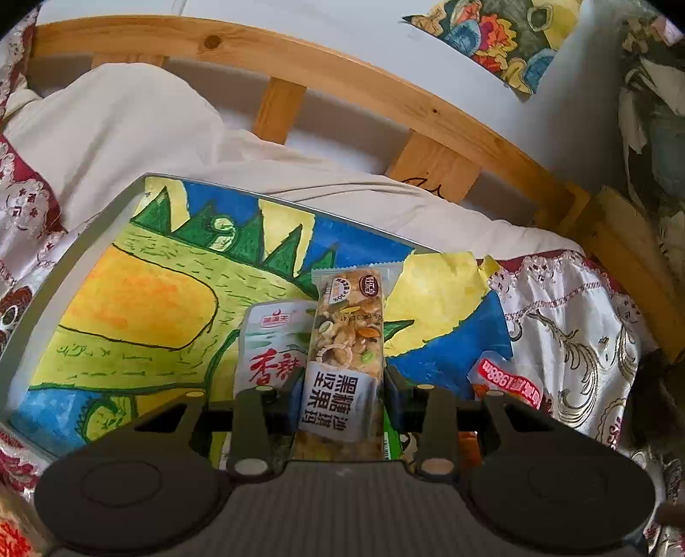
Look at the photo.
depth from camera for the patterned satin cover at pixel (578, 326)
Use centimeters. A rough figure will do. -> I'd estimate 29 centimeters.
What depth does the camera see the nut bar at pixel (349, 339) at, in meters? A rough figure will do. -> 0.15 meters, roughly.
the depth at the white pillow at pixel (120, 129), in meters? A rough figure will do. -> I'd estimate 0.23 meters.
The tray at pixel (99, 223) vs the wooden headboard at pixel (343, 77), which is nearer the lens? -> The tray is in front.
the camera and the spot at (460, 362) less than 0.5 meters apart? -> yes
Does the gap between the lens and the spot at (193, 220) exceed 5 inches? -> yes
